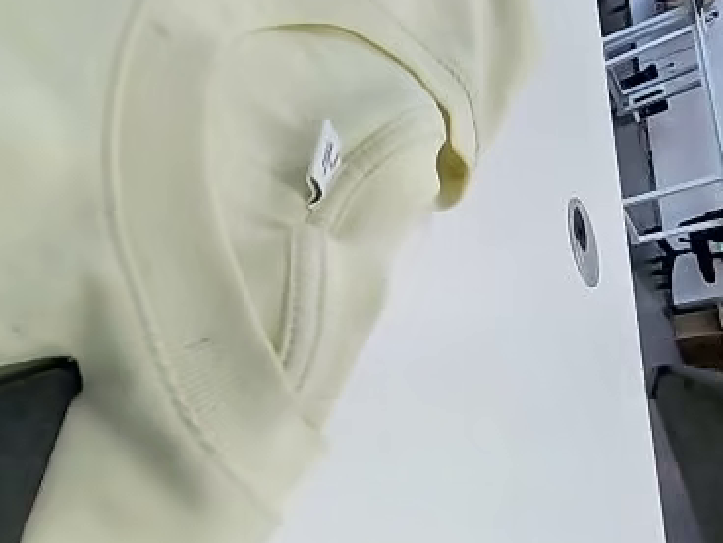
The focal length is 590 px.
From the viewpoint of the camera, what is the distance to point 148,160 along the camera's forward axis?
0.369ft

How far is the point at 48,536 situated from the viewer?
0.080 metres

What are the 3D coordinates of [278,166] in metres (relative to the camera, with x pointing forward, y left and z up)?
(0.124, 0.017, 0.021)

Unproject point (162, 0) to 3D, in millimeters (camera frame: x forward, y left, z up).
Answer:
(126, 40, 53)

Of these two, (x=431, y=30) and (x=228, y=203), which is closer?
(x=228, y=203)

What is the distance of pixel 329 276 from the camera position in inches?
5.04

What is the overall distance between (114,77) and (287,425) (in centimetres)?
7.1

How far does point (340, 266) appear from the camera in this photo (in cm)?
13.2

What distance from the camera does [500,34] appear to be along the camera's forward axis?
26.1 centimetres

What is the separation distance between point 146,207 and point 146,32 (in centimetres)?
3.6

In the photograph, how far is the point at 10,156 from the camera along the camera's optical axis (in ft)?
0.316

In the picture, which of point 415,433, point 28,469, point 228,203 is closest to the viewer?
point 28,469

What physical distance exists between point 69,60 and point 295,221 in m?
0.048

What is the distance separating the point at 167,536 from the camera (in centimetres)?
9.0

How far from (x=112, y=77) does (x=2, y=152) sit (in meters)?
0.027

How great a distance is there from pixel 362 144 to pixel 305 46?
0.083 ft

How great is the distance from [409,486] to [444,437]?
2.7cm

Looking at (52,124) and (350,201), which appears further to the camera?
(350,201)

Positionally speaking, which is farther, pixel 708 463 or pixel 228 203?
pixel 228 203

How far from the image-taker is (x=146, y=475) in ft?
0.294

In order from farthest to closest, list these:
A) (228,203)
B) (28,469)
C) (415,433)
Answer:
1. (415,433)
2. (228,203)
3. (28,469)

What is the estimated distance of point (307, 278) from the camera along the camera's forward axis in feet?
0.399

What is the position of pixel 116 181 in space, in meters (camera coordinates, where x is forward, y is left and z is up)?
(0.108, 0.043, 0.015)
